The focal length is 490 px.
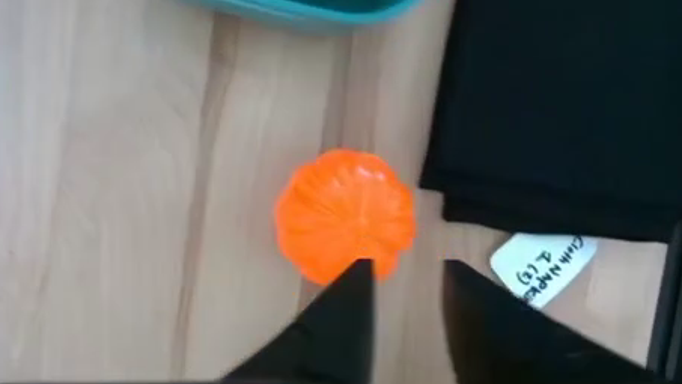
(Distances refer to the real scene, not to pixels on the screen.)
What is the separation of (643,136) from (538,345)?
176 mm

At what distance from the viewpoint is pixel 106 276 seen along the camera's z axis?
0.183m

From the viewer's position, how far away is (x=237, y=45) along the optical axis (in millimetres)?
189

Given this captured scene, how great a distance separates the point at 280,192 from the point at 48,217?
83 millimetres

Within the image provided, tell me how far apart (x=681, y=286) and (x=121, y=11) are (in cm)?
28.1

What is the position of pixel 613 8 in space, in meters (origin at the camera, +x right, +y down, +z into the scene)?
(0.116, -0.078, 0.200)

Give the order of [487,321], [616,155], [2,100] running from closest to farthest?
[487,321]
[2,100]
[616,155]

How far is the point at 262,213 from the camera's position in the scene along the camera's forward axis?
194 millimetres

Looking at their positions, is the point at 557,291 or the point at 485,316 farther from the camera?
the point at 557,291

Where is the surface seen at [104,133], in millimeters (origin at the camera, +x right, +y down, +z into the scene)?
(-85, -21, 181)

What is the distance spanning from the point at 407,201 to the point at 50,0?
0.144m

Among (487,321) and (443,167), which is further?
(443,167)

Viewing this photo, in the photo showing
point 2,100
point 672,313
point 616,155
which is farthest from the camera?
point 672,313

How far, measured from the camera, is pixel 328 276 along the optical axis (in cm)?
17.1

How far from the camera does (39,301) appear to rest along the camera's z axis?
0.179 m

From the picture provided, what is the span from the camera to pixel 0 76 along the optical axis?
0.571 feet

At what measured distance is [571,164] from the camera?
200 millimetres

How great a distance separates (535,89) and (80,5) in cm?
17.5

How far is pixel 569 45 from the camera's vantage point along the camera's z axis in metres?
0.198

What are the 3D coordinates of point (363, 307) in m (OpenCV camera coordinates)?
(0.004, 0.019, 0.080)

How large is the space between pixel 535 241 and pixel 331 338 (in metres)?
0.169

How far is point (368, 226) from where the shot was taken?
167mm

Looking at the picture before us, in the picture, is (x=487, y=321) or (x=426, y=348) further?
(x=426, y=348)
